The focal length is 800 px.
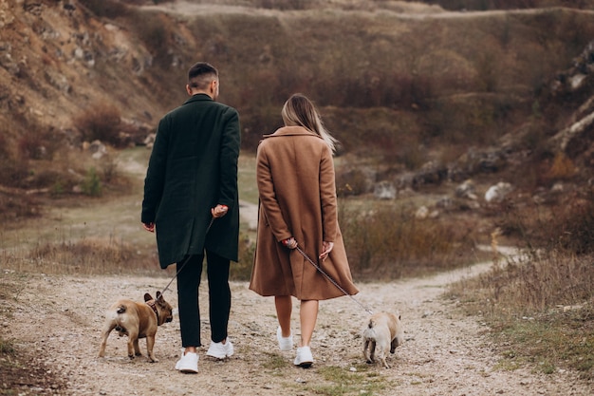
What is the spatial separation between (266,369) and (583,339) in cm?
261

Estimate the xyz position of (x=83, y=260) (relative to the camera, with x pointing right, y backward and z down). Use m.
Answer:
(-3.23, -12.20, 0.95)

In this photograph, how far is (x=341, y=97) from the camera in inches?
1626

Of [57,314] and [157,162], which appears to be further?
[57,314]

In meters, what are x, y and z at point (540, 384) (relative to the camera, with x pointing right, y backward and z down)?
(1.71, -5.66, 1.31)

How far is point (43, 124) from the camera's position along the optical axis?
32375 mm

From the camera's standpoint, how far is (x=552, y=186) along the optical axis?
1019 inches

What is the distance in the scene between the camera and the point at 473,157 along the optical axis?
31.4m

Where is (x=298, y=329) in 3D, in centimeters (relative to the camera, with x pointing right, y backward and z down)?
(2, -861, 140)

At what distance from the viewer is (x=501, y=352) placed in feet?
22.5

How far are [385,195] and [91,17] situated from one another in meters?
22.9

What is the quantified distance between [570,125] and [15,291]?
2613 centimetres

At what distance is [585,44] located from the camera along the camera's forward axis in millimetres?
42750

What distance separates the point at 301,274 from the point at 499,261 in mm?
9655

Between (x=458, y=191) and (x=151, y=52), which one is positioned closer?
(x=458, y=191)

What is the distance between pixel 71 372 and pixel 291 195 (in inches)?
80.4

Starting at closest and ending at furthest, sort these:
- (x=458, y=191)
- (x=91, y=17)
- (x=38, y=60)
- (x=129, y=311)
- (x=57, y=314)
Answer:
(x=129, y=311)
(x=57, y=314)
(x=458, y=191)
(x=38, y=60)
(x=91, y=17)

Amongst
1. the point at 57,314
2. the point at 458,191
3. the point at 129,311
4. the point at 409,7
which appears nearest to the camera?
the point at 129,311

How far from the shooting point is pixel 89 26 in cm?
4156

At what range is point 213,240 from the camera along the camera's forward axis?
19.1 ft

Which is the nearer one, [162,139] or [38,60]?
[162,139]

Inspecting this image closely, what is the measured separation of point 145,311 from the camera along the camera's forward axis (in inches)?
233

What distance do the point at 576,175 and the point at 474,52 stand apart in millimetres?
20932
